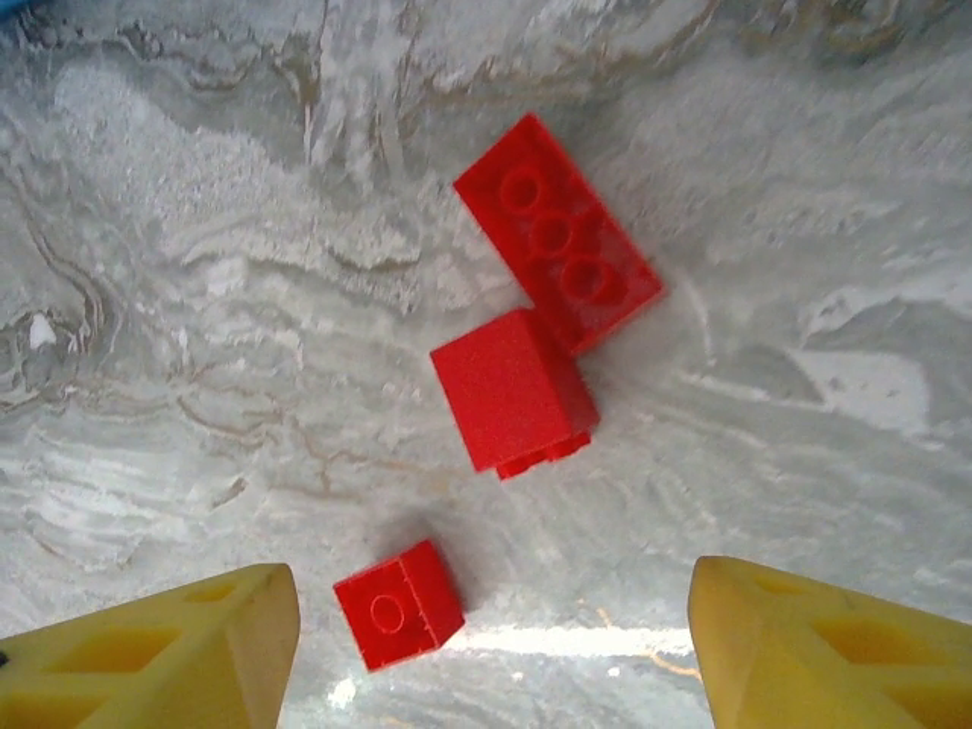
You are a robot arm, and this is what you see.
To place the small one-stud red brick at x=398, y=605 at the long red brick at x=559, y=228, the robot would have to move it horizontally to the right in the image.
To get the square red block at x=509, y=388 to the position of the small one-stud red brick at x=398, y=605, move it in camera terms 3.5cm left, 7.2cm down and 2.9cm forward.
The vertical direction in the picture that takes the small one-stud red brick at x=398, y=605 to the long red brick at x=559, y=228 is up.
